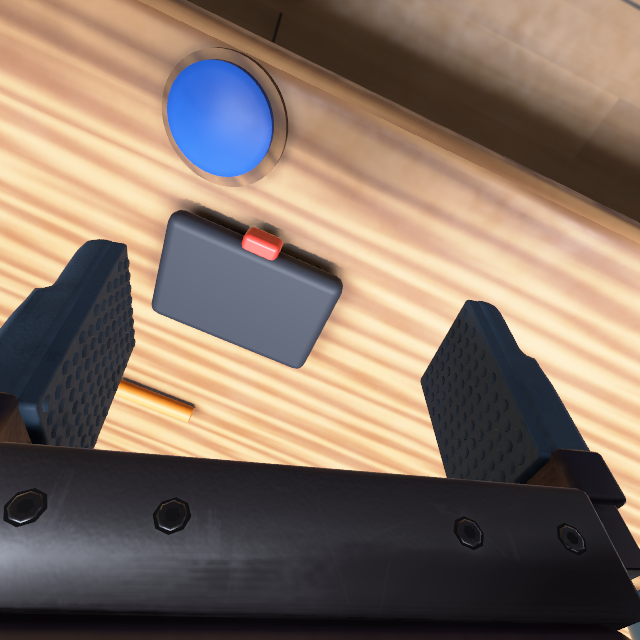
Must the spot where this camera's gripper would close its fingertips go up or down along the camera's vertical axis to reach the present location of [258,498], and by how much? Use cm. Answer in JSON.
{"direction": "down", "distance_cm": 2.5}

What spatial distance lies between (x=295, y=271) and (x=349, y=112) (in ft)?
0.345

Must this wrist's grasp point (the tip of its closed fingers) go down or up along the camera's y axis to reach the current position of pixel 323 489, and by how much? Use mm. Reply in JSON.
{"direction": "down", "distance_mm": 25}

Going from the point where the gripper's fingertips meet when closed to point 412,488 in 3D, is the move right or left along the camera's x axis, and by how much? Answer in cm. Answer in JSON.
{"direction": "right", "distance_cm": 2.2}

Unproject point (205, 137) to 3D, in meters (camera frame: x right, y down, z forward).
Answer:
(-0.071, -0.113, 0.267)

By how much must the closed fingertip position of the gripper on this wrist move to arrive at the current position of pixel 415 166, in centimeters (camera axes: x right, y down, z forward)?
(6.8, -9.8, 14.2)

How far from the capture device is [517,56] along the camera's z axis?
85.4 centimetres

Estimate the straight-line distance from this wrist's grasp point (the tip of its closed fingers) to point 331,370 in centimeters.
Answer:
25.4

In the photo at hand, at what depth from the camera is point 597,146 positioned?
3.030 feet

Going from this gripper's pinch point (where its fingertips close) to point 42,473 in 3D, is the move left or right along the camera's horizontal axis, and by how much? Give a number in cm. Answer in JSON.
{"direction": "left", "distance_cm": 3.0}

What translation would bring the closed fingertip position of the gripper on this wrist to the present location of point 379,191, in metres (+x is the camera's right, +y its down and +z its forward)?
(0.047, -0.086, 0.154)

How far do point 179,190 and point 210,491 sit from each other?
284 mm

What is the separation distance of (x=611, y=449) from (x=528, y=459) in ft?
1.234

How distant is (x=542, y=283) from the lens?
0.306 m

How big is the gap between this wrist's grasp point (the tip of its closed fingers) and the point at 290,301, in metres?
0.179

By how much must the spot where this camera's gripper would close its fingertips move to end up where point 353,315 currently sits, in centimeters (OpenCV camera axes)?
(3.4, -0.4, 21.3)

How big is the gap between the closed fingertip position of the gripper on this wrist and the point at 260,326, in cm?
19.9

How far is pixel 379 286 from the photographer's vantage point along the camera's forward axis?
0.326 m

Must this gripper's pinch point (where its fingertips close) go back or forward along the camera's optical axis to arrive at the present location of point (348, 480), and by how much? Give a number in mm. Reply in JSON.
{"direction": "back", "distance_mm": 64}

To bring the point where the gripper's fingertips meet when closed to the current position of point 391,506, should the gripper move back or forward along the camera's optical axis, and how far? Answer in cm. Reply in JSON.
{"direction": "back", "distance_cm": 6.6}
